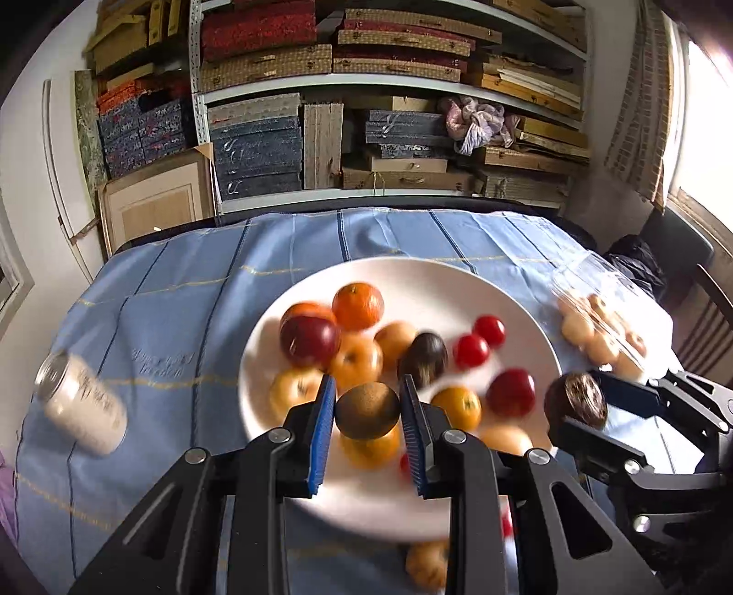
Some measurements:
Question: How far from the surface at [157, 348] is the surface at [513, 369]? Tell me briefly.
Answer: The surface at [513, 369] and the surface at [157, 348] sit about 34.0 cm from each other.

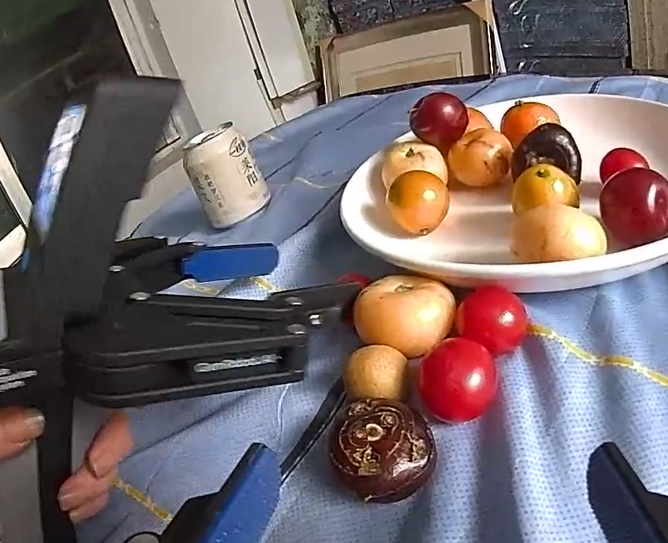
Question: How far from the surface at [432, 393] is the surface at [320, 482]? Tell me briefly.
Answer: The surface at [320, 482] and the surface at [432, 393] sit about 5.9 cm from each other.

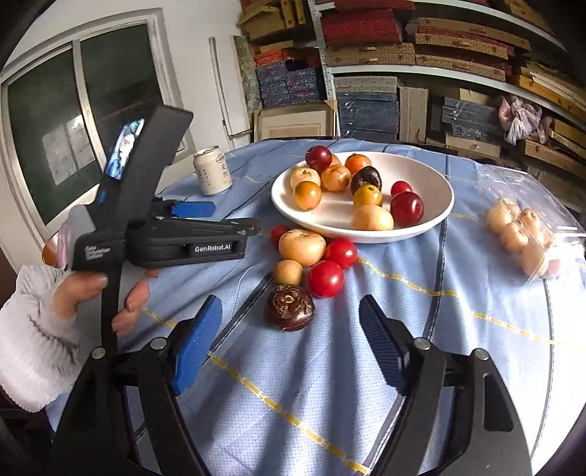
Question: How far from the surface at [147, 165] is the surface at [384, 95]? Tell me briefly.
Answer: The surface at [384, 95] and the surface at [147, 165] sit about 137.4 cm from each other.

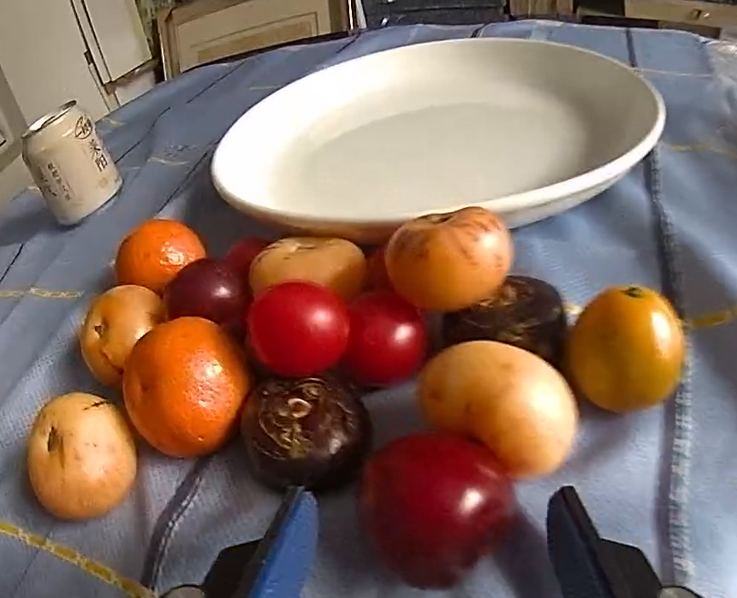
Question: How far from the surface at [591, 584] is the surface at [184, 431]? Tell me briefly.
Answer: The surface at [184, 431] and the surface at [591, 584] sit about 13.3 cm from each other.

